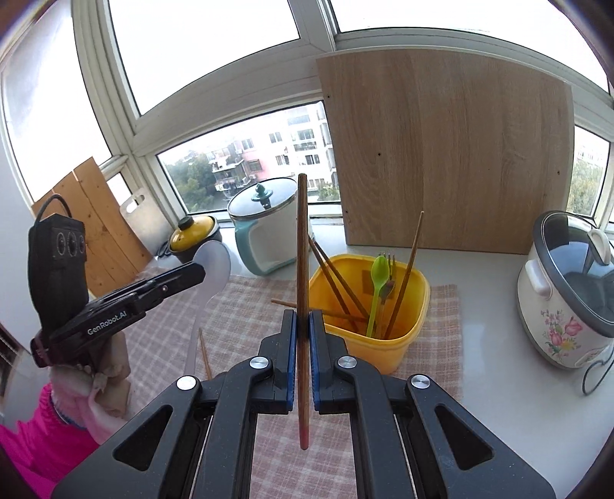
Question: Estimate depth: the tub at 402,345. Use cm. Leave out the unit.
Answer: 20.6

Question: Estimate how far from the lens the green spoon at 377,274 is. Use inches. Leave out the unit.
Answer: 11.4

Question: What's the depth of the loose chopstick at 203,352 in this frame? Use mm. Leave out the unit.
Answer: 406

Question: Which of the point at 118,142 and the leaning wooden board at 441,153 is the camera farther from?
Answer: point at 118,142

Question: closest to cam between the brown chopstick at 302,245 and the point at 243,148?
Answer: brown chopstick at 302,245

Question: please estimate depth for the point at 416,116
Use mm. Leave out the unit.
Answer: 327

